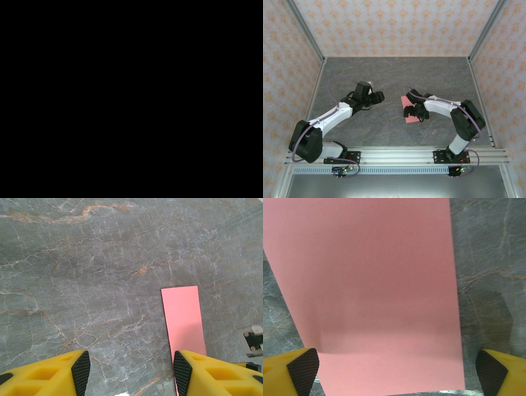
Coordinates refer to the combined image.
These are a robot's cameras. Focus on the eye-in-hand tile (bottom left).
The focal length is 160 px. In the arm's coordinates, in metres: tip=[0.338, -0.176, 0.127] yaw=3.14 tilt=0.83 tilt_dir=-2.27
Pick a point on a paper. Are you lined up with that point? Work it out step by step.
Paper: pixel (183, 322)
Going straight down, the gripper lands at: (76, 340)
Offset right in the image ~ 0.186 m
Offset up in the image ~ 0.017 m
Image right, in the arm's axes = (cos(yaw), sin(yaw)) = (cos(3.14), sin(3.14)) = (-1.000, 0.002)
Image up, in the arm's axes = (-sin(yaw), cos(yaw)) = (-0.002, -1.000)
Move = offset right * image right + offset up * image up = 0.186 * (-1.000, 0.002) + 0.017 * (-0.002, -1.000) = (-0.186, -0.017) m
Target = tip + move = (0.338, -0.176) + (-0.186, -0.017) = (0.152, -0.193) m
Length of the move = sqrt((-0.186)**2 + (-0.017)**2) = 0.187 m
Lined up (within 0.02 m)? 0.187 >= 0.02, so no
